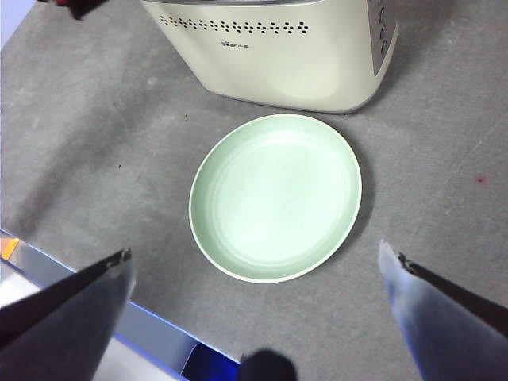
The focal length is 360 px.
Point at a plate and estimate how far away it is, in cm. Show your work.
Position in the image: (275, 199)
Opposite edges: (189, 198), (361, 198)
Apparent size = 361 − 189 = 172 px
Physical size ≈ 19.4 cm
Depth = focal length × physical size ÷ apparent size = 360 × 19.4 ÷ 172 = 40.6 cm
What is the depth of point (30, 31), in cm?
74.2
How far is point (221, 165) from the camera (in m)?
0.435
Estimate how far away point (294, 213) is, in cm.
39.4
